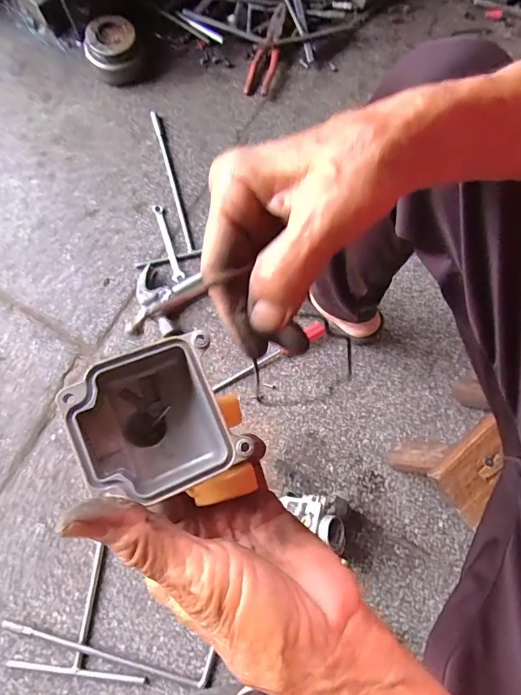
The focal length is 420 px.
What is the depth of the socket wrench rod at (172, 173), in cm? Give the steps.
Opposite edges: (153, 111), (193, 251)
True span ≈ 26.6 cm
Span in the image = sqrt((193 - 153)^2 + (251 - 111)^2) = 146 px
Depth = focal length * true span / span in the image = 420 * 26.6 / 146 = 76.5 cm
